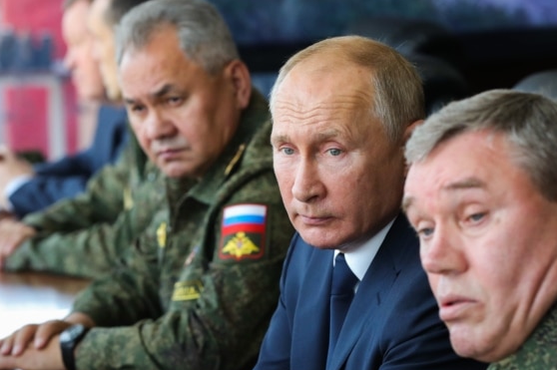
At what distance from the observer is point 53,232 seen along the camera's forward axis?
734 centimetres

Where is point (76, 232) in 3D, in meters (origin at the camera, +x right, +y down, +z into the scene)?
(-0.61, 0.15, 7.19)

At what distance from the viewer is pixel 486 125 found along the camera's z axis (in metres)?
3.05

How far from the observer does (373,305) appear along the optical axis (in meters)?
3.89

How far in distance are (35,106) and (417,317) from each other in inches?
481

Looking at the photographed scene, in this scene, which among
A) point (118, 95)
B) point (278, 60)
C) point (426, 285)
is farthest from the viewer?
point (278, 60)

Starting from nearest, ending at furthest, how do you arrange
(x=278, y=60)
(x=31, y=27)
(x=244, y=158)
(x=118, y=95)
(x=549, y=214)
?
1. (x=549, y=214)
2. (x=244, y=158)
3. (x=118, y=95)
4. (x=278, y=60)
5. (x=31, y=27)

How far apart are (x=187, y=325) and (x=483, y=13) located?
7235 mm

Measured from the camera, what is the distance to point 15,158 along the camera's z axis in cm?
920

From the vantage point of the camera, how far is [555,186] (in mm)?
2976

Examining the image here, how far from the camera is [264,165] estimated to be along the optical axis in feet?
17.1

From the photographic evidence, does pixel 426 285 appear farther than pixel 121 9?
No

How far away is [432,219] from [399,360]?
612 mm

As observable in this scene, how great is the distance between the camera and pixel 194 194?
5527mm

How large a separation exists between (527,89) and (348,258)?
1.82 meters

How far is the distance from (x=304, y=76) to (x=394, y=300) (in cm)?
45

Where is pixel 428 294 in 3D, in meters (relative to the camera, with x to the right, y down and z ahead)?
(0.24, 0.17, 3.74)

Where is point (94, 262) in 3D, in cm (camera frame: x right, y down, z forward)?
(-53, 22, 680)

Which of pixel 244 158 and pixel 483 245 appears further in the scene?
pixel 244 158

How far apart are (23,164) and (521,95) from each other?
244 inches

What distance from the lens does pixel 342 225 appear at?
3.97m

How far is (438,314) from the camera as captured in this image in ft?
12.1

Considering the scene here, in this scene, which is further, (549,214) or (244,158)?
(244,158)
